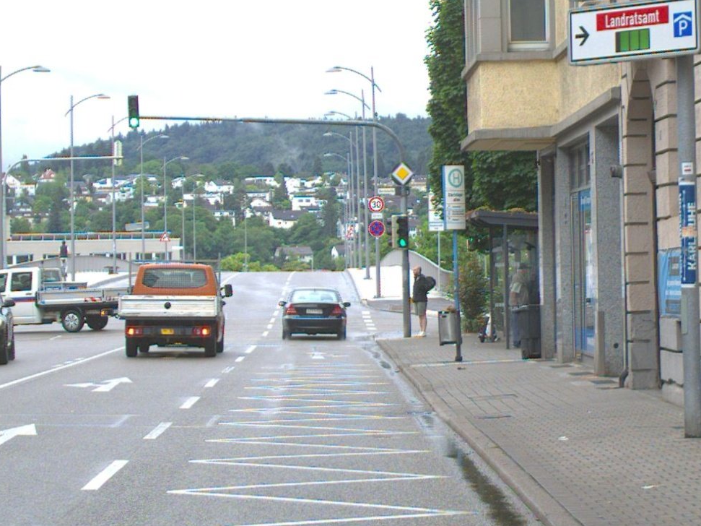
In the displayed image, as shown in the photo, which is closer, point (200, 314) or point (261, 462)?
point (261, 462)

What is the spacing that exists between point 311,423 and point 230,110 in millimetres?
37044

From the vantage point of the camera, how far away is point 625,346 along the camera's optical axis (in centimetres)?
3374

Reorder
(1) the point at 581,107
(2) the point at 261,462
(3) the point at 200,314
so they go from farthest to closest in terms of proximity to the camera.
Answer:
(3) the point at 200,314, (1) the point at 581,107, (2) the point at 261,462

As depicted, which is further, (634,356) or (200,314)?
(200,314)

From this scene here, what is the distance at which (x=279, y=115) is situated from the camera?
63873 mm

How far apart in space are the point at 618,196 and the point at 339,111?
1202 inches

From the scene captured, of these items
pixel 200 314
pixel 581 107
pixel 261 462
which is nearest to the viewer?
pixel 261 462

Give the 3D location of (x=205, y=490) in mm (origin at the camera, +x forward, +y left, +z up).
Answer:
(18548, 1091, -1691)

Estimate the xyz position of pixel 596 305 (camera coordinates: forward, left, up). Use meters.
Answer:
(38.33, -3.82, -0.66)

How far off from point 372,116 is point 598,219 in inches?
1019

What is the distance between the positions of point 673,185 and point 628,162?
3.55 m

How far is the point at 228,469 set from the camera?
2048cm

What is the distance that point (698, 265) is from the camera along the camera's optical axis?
84.8 ft

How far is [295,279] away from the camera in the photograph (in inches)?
2543

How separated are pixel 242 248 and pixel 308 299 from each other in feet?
41.0

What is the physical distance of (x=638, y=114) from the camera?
3164 centimetres

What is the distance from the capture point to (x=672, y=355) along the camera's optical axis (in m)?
30.3

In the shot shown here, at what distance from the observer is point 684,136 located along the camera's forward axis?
88.4ft

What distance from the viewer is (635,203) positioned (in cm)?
3375

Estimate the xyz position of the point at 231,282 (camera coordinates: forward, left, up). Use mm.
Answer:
(52092, 2507, -421)

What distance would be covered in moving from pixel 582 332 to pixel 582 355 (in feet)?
1.27
